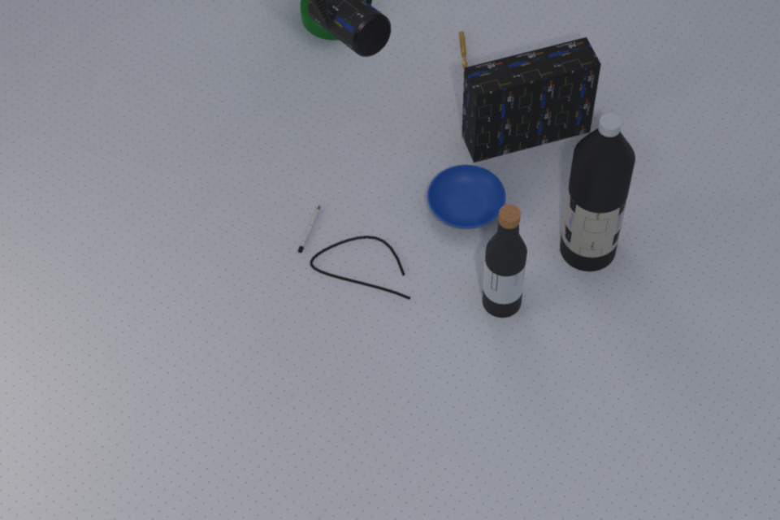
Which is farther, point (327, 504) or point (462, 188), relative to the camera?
point (462, 188)

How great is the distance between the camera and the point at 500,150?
2217 millimetres

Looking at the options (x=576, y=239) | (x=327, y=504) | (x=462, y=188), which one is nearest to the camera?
(x=327, y=504)

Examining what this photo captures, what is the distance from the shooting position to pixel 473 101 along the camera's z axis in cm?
211.6

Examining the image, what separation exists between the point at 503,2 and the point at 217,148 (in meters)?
0.59

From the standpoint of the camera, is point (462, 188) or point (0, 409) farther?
point (462, 188)

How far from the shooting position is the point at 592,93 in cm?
216.8

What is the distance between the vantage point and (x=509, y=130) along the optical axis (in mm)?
2180

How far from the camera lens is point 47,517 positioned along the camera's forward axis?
1893mm

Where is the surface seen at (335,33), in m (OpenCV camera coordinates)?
(-0.076, -0.320, 1.919)

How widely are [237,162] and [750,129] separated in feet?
2.79

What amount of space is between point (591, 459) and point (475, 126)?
1.840 feet

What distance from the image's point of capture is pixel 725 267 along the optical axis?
82.65 inches

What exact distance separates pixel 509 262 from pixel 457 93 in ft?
1.55

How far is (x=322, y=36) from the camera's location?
237.0 cm

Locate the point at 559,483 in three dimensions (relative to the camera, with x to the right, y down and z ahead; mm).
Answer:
(238, 314, 1905)

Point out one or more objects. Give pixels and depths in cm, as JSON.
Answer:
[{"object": "can", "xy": [356, 25], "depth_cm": 188.0}, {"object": "bowl", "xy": [465, 196], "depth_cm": 218.0}]

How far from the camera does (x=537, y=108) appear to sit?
215.5cm
